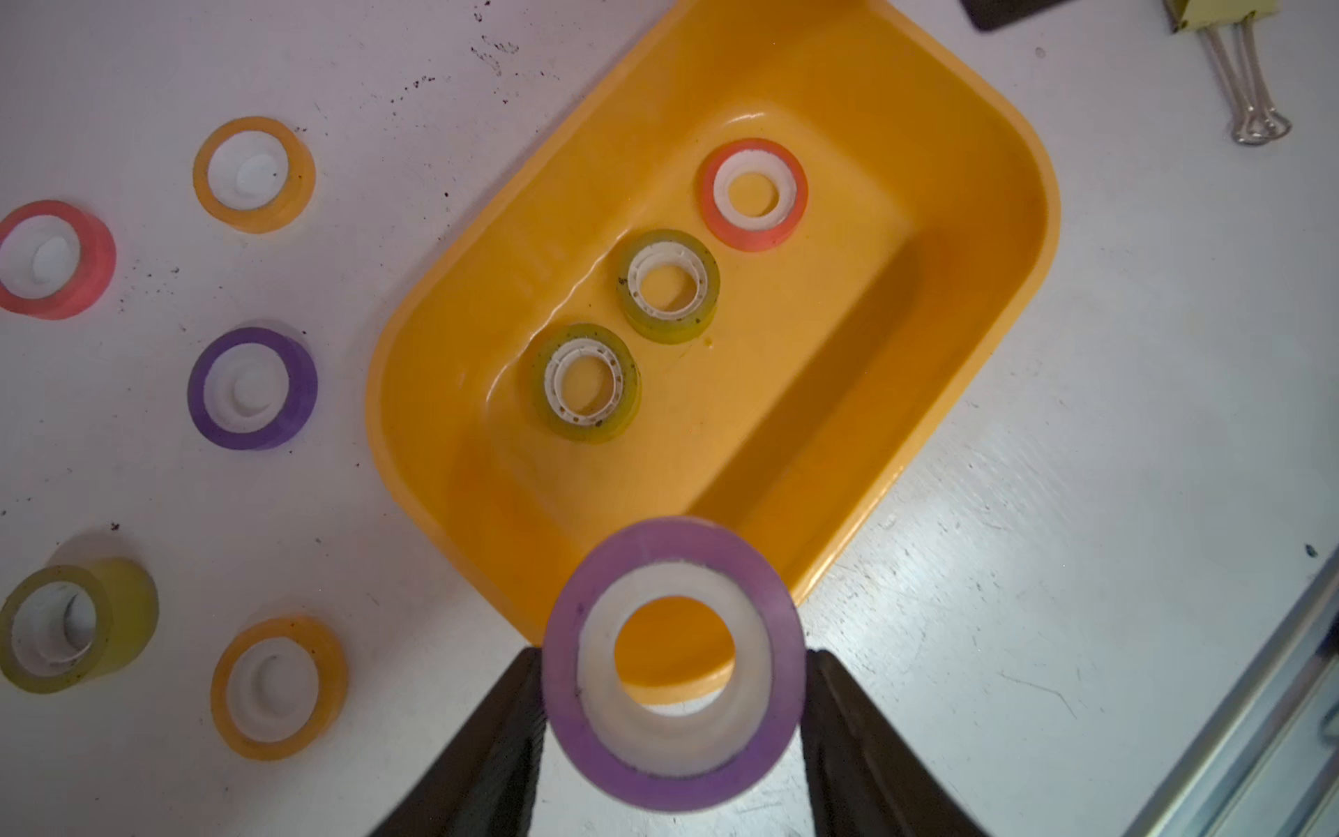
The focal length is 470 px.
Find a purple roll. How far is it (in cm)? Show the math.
Location: (248, 416)
Endpoints: (187, 388), (316, 388)
Span in pixels = 316 - 187 = 129 px
Physical span ≈ 5.8 cm
Depth = focal length · physical span / span in pixels = 470 · 5.8 / 129 = 21.1 cm
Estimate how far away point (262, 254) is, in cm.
23.3
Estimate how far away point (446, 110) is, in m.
0.242
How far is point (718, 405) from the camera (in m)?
0.222
